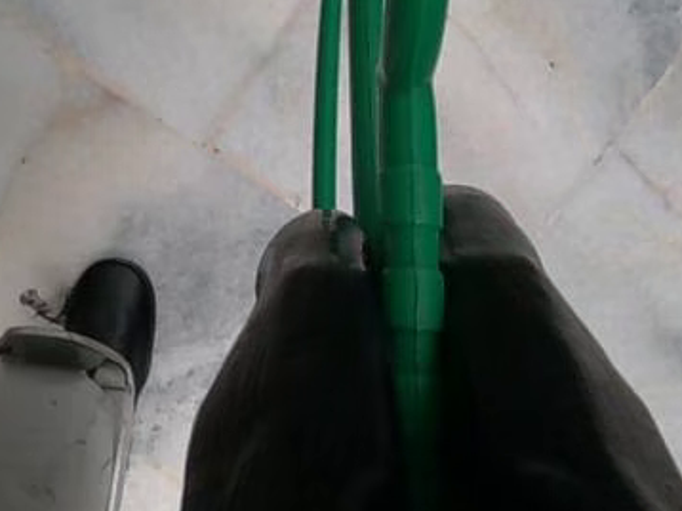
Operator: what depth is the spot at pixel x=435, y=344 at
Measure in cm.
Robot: 6.8
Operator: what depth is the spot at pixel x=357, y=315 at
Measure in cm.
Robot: 6.6
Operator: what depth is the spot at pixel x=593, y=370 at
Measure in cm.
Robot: 6.4
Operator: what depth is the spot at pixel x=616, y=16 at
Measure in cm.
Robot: 65.8
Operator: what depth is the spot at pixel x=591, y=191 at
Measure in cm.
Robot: 67.0
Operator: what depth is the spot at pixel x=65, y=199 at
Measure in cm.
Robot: 59.2
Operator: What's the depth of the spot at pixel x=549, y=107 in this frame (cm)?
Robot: 65.5
